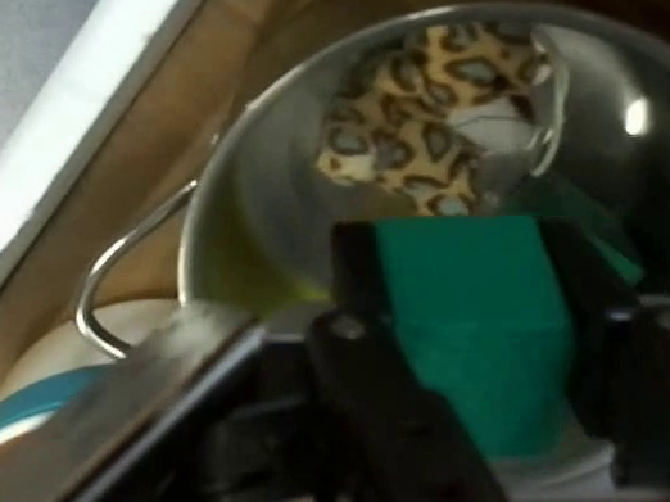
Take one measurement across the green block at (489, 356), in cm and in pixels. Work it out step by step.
Physical size ≈ 3.9 cm
Edges: (460, 217), (512, 461)
Apparent size = sqrt((512 - 460)^2 + (461 - 217)^2) = 249 px
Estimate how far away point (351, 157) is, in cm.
24.4
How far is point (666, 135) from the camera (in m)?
0.225
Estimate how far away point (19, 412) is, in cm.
24.8
